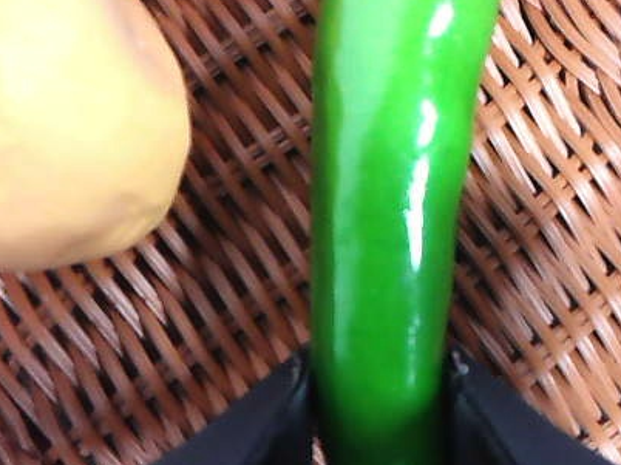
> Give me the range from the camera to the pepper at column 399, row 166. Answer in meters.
around 0.100 m
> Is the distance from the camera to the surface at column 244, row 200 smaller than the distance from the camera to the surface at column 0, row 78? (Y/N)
N
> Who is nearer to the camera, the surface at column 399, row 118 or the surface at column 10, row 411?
the surface at column 399, row 118
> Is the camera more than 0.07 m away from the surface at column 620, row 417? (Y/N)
Y
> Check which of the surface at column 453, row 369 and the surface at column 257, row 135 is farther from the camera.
the surface at column 257, row 135
